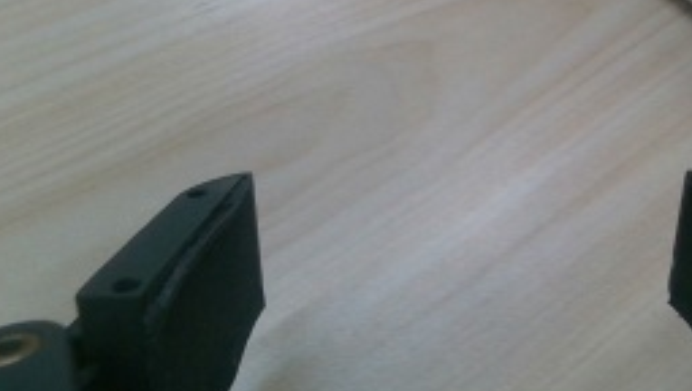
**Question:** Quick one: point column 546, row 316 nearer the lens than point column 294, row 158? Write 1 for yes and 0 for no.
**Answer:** 1

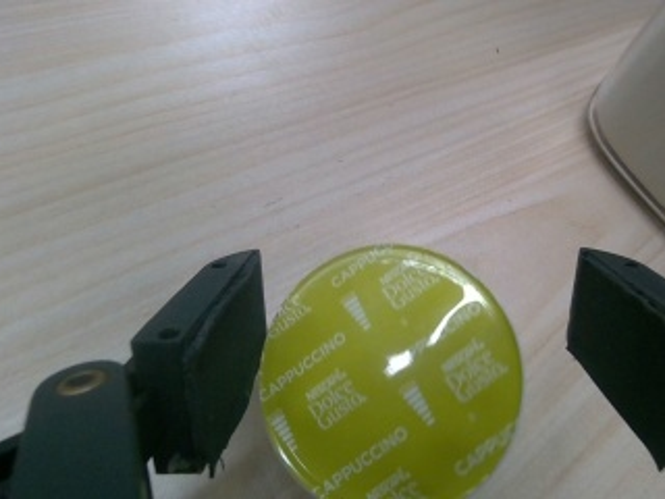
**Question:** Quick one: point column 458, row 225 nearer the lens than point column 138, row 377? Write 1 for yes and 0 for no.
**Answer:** 0

